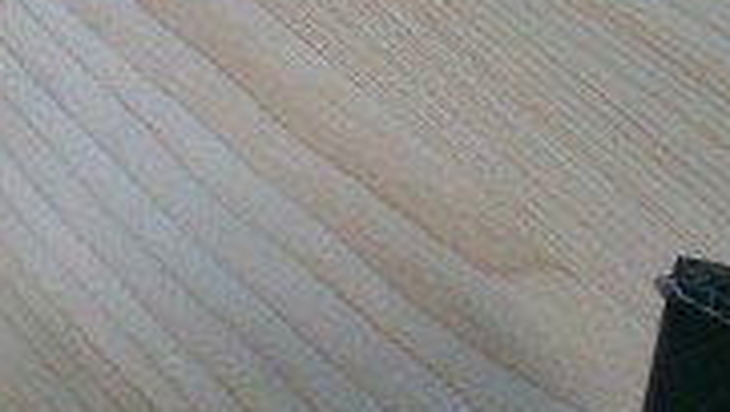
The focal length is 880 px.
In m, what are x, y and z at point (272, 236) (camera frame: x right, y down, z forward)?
(-0.017, 0.006, 0.159)

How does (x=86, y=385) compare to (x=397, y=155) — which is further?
(x=397, y=155)

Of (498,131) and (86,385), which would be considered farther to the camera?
(498,131)

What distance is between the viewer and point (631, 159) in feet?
0.636

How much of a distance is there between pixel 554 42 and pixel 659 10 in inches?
1.23

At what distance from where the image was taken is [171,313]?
146 millimetres

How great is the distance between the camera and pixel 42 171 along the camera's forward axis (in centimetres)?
15.0

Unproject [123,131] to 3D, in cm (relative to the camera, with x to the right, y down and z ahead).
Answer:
(-4.5, -1.4, 15.9)

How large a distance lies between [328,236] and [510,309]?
3.6 cm

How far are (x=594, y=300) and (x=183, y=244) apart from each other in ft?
0.257

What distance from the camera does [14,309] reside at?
0.137 metres

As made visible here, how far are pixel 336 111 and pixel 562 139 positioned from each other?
48 mm

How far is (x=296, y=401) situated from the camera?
146 millimetres

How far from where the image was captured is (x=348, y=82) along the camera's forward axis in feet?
0.593

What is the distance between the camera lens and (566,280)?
174 mm

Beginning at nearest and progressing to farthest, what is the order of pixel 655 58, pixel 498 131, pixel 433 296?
pixel 433 296, pixel 498 131, pixel 655 58

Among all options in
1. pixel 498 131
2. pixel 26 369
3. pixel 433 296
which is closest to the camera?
pixel 26 369

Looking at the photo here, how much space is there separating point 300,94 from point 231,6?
0.081ft

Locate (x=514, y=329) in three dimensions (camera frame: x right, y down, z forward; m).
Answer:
(0.026, 0.023, 0.166)

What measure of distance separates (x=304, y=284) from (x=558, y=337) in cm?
4.8

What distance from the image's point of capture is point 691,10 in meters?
0.221

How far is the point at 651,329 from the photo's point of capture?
175 mm

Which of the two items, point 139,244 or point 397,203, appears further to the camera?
point 397,203
